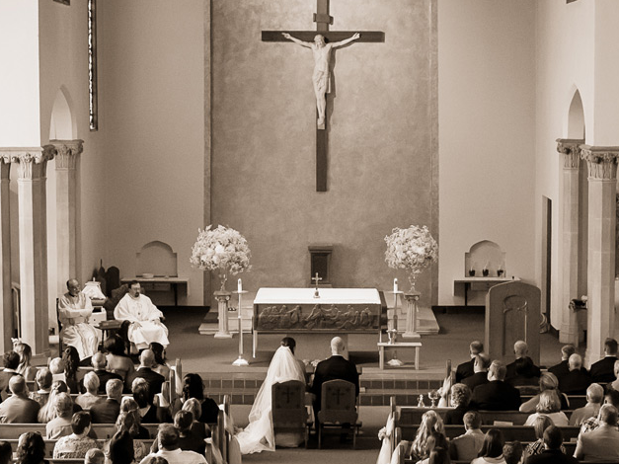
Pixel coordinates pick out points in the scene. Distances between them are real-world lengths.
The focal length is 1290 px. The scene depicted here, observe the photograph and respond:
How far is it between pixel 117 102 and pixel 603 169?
353 inches

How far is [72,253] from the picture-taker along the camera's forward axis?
19762mm

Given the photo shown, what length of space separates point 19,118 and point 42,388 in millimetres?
6053

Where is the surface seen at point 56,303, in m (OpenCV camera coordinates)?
(-3.70, 1.05, 18.88)

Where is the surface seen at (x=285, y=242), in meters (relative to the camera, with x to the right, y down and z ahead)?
(-0.42, 0.18, 22.74)

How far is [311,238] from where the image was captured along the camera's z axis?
2274cm

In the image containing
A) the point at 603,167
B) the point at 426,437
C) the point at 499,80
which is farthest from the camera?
the point at 499,80

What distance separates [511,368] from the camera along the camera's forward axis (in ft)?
47.3

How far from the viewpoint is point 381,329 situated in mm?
18193

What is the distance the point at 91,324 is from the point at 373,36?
728 centimetres

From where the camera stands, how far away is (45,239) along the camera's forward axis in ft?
59.2

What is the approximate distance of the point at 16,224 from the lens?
20.2 meters

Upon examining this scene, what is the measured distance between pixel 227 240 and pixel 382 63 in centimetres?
463

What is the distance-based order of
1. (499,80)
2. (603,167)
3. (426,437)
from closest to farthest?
(426,437) < (603,167) < (499,80)

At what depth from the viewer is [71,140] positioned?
19606 millimetres

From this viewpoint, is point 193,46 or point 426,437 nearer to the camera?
point 426,437

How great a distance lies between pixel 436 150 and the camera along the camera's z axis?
22.5 m

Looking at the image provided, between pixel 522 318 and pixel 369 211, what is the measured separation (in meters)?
6.18

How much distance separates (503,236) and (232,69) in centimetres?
556

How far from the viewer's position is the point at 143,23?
72.7 feet

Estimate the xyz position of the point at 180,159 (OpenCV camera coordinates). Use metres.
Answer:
(-2.26, -1.27, 22.51)

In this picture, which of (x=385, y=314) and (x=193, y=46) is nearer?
(x=385, y=314)

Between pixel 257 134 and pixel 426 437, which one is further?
pixel 257 134
